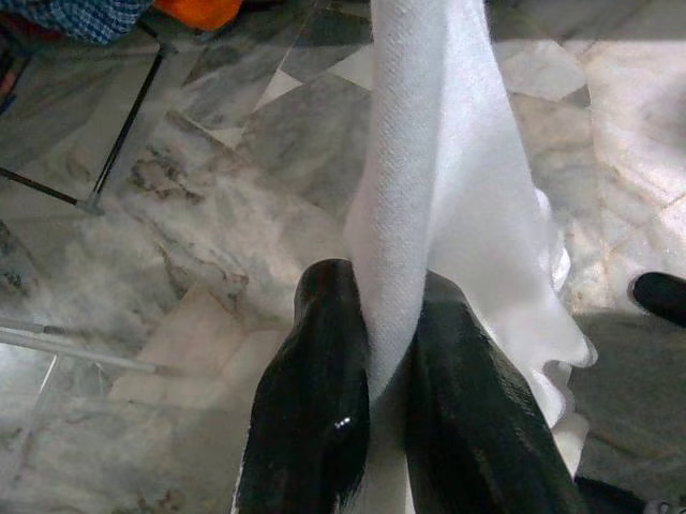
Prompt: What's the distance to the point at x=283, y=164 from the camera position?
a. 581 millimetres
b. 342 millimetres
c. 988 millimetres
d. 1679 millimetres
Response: c

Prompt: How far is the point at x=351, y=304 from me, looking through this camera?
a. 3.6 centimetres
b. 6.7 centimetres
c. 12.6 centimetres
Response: b

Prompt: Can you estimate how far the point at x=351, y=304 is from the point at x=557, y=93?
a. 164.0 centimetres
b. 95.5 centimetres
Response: b

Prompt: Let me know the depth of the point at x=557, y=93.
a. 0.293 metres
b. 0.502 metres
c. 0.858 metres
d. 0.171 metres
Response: c

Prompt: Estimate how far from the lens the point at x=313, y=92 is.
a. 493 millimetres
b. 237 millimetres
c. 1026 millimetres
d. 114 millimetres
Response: c

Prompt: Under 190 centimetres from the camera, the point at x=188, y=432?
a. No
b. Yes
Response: b

